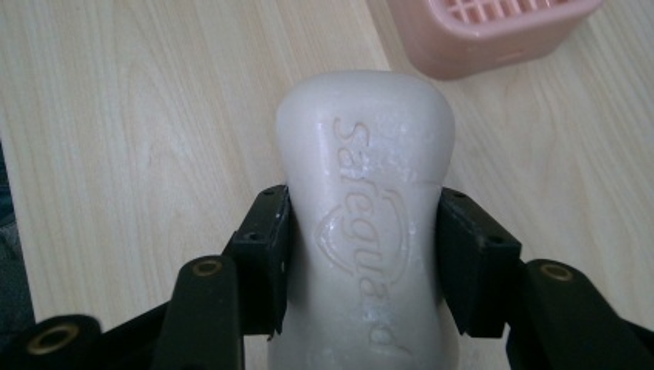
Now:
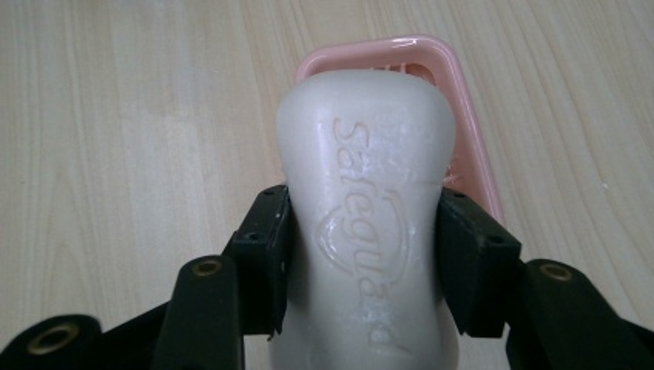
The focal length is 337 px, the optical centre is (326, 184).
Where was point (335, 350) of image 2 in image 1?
moved
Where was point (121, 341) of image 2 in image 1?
on the gripper
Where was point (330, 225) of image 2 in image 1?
moved
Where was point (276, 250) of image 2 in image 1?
on the gripper
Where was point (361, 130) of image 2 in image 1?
moved
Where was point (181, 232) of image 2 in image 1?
[259, 42]
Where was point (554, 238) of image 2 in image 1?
[638, 17]
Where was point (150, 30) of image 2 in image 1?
out of view
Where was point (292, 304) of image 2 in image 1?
on the gripper
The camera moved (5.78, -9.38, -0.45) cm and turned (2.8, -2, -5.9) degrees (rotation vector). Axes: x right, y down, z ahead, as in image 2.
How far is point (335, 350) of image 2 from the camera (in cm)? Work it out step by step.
In image 1: it moved, so can't triangulate
Depth by eye ~ 6.8 cm
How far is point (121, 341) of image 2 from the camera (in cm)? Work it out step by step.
In image 1: it moves with the camera, so can't triangulate
Depth by eye ~ 5.9 cm
